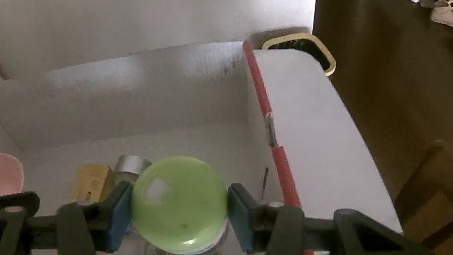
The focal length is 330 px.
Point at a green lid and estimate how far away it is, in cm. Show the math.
Position in the image: (180, 199)
Edges: (179, 156), (179, 254)
Span in pixels = 254 - 156 = 98 px
Actual span ≈ 4.1 cm
Depth = focal length · actual span / span in pixels = 330 · 4.1 / 98 = 13.8 cm
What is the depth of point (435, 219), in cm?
74.8
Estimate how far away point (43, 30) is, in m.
1.147
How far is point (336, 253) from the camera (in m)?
0.074
